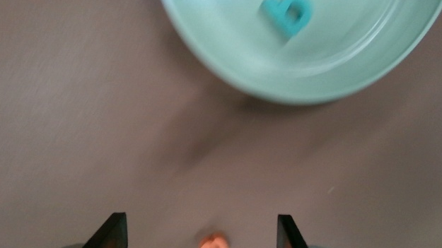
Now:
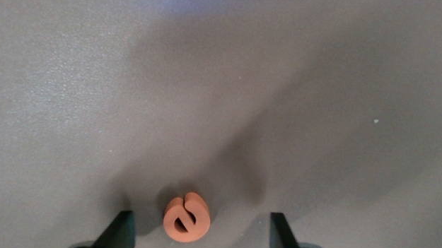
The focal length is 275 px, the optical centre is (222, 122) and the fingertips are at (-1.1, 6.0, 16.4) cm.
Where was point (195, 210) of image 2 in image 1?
[219, 244]
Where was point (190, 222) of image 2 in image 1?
out of view
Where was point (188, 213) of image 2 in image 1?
[214, 247]
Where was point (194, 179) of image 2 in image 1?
[219, 224]
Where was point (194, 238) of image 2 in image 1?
out of view
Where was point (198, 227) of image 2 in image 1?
out of view
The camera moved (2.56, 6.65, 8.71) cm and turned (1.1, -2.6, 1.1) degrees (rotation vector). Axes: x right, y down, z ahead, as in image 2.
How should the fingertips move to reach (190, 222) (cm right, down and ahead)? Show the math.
Same point in image 1: out of view, so can't triangulate
Estimated depth ≈ 14.7 cm
Right of the camera = (x − centre x) × depth / focal length = (190 − 222) × 14.7 / 275 = -1.7 cm
Down from the camera = (y − centre y) × depth / focal length = (222 − 122) × 14.7 / 275 = 5.3 cm
Offset = (right, down, depth) − fingertips = (-1.7, 5.3, 14.7) − (-1.1, 6.0, 16.4) = (-0.6, -0.7, -1.7) cm
Is that point where the fingertips would close? yes
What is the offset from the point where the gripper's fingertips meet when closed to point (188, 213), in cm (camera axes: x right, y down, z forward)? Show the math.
Same point in image 1: (214, 247)
Lens distortion: small
Without the rotation = (214, 247) rotated by (-1.1, 2.6, -1.1) degrees = (229, 253)
Parallax in x = 229 − 188 = 41 px
Pixels from centre = 229 − 222 = 7 px
Depth = (focal length × move right − pixels from centre × move ahead) / parallax = (275 × 2.56 − 7 × 8.71) / 41 = (704 − 60.97) / 41 = 643.03 / 41 = 15.7 cm
Right of the camera = (x − centre x) × depth / focal length = (188 − 222) × 15.7 / 275 = -1.9 cm
Down from the camera = (y − centre y) × depth / focal length = (213 − 122) × 15.7 / 275 = 5.2 cm
Offset = (right, down, depth) − fingertips = (-1.9, 5.2, 15.7) − (-1.1, 6.0, 16.4) = (-0.8, -0.8, -0.7) cm
Is that point where the fingertips would close? yes
